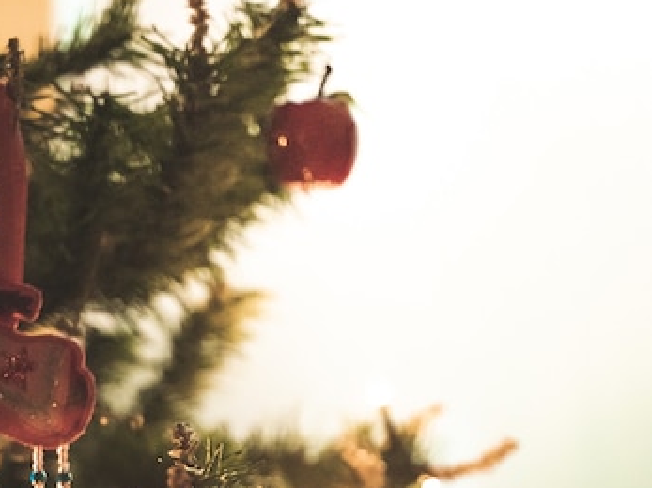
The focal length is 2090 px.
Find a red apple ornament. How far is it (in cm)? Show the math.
Location: (312, 141)
Opposite edges: (286, 184), (339, 96)
Size in pixels = √((339 − 286)² + (184 − 96)²) = 103 px
Physical size ≈ 4.0 cm
Distance from the camera = focal length × physical size / size in pixels = 2090 × 4.0 / 103 = 81.2 cm
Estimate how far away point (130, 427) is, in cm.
88.9
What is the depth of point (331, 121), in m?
0.808
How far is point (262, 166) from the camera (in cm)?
83.5
